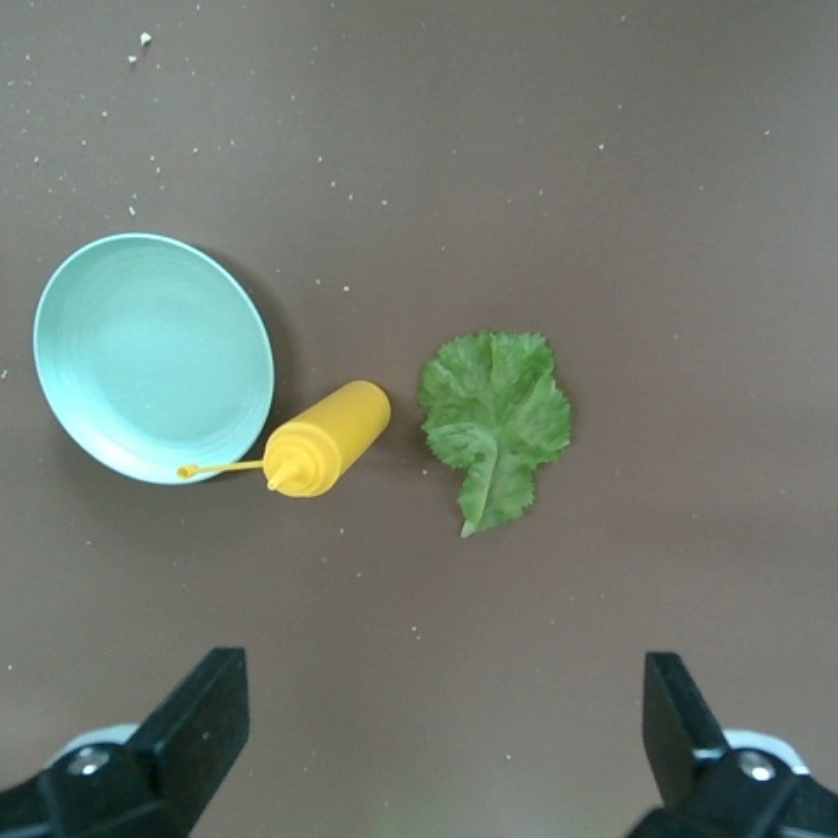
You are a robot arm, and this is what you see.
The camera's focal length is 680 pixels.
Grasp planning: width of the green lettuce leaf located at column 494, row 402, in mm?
Something like 111 mm.
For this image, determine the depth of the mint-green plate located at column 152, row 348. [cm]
54.5 cm.
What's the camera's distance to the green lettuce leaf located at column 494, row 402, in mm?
Around 521 mm.
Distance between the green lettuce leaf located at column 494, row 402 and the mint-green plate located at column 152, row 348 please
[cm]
About 28.2 cm.
